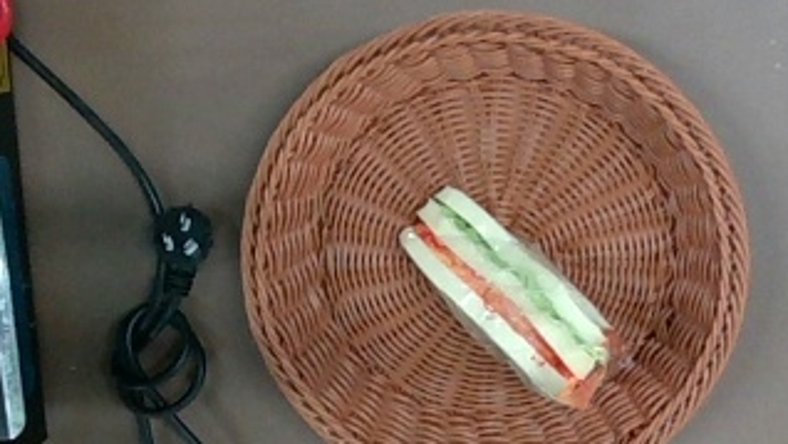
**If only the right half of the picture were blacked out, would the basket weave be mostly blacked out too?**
Yes

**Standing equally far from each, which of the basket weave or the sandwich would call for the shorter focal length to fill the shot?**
The basket weave

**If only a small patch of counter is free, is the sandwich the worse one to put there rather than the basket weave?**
No

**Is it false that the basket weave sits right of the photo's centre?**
No

